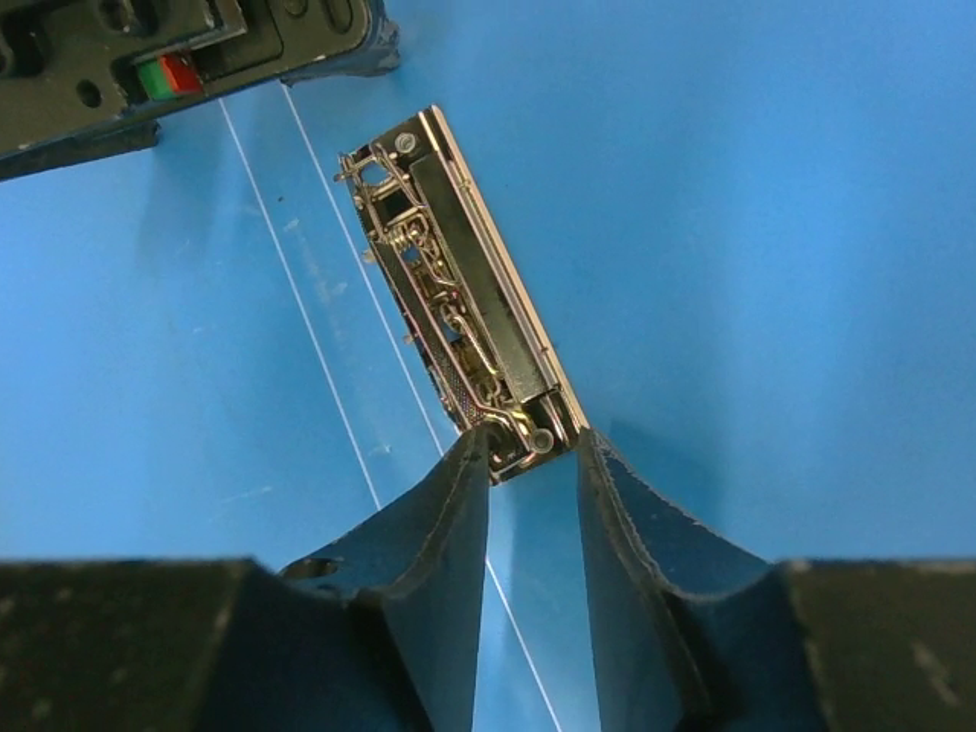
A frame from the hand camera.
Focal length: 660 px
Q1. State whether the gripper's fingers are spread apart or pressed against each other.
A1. The gripper's fingers are spread apart, with a gap between them.

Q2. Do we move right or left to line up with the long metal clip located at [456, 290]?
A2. Left.

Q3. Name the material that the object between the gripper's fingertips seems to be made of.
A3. Shiny metal

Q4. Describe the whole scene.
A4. Two dark gripper fingers reach up from the bottom of the view toward a narrow metal mechanism with springs and bent wires, lying on a blue surface. Thin, pale lines run diagonally across the surface. A dark green piece of equipment with a small green and red part sits in the top left corner.

